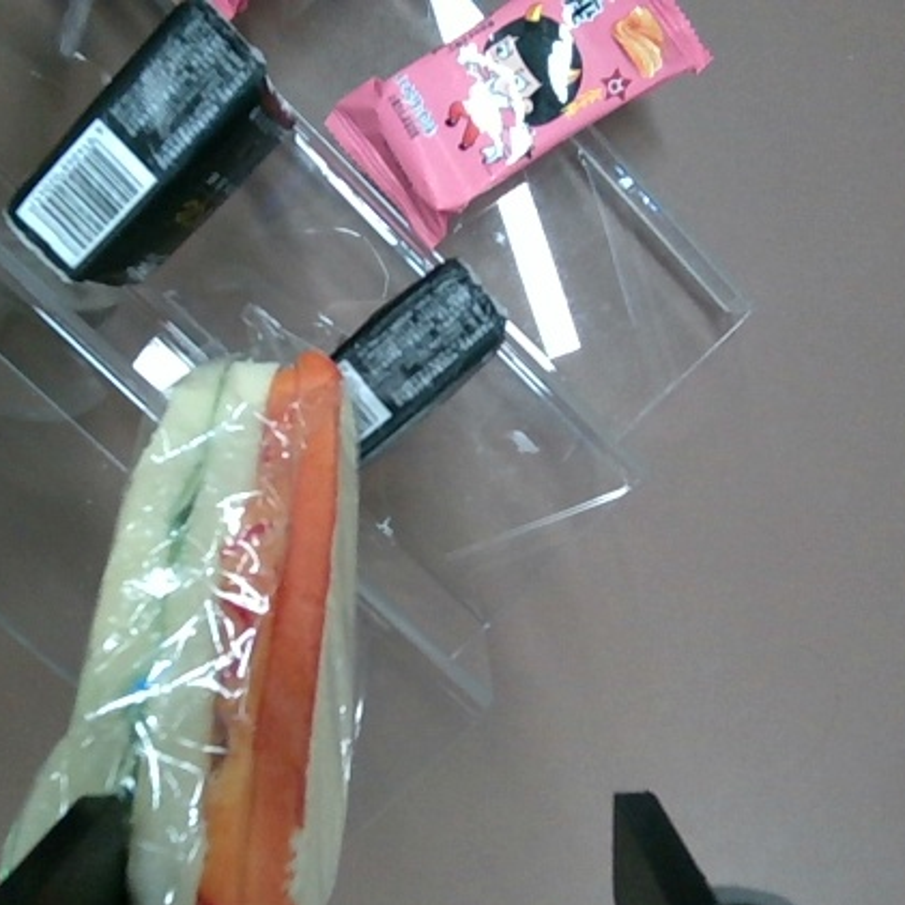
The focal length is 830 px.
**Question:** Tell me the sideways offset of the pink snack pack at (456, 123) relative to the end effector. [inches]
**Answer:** 0.7 in right

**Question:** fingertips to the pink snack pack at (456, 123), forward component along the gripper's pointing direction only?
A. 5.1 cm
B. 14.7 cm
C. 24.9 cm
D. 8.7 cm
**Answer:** B

